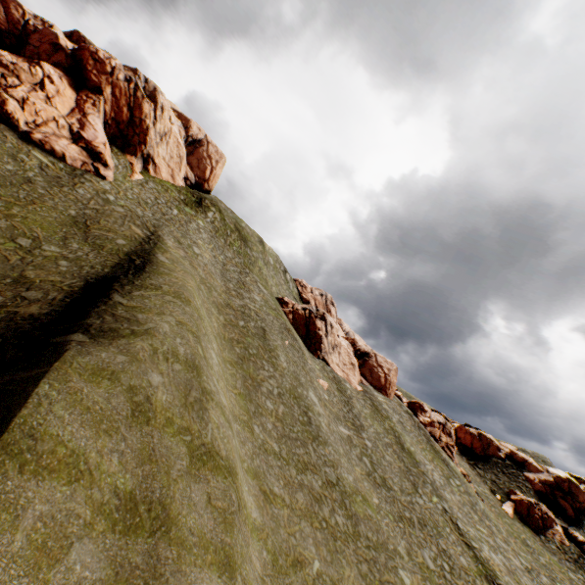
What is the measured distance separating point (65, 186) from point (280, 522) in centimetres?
3306

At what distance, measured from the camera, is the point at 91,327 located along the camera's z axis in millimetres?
14957

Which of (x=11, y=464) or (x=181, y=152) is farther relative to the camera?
(x=181, y=152)

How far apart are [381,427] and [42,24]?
6374 cm

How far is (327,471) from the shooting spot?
24.3m

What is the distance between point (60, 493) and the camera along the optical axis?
8.77 m

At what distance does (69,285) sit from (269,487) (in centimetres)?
1728

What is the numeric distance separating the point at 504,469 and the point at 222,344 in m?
59.7

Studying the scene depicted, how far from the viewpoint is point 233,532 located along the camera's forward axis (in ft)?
41.5

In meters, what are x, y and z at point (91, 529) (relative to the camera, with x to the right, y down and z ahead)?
(-5.77, 6.81, 8.83)

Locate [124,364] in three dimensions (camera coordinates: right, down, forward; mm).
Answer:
(-7120, 3051, 13211)

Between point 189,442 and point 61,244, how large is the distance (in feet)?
61.3

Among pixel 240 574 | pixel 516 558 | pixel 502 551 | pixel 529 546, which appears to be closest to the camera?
pixel 240 574

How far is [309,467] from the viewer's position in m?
23.2

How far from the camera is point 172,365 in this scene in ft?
51.0

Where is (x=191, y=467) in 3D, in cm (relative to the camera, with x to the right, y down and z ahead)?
(-420, 730, 1287)

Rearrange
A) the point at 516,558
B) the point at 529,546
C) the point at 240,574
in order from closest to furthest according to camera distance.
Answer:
the point at 240,574, the point at 516,558, the point at 529,546

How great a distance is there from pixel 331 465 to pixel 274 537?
10.0 m

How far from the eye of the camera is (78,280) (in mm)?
19846

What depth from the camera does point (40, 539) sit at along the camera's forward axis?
309 inches

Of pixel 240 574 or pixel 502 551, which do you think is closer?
pixel 240 574

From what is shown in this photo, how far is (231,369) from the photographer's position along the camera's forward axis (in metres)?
25.5

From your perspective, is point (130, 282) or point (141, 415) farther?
point (130, 282)
